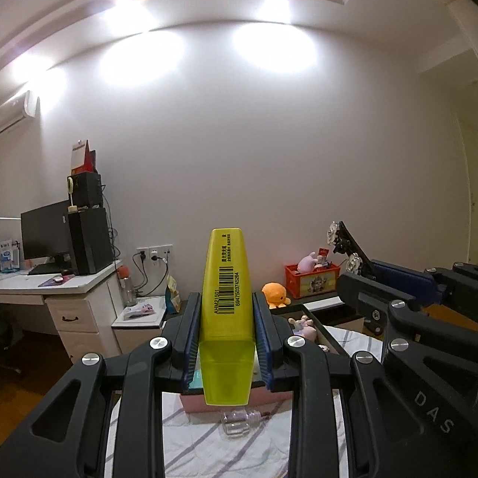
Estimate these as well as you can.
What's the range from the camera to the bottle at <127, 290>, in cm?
133.0
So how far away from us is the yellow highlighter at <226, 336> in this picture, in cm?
9.4
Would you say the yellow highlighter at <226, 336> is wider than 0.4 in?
Yes
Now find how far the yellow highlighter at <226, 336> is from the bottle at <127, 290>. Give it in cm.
140.7
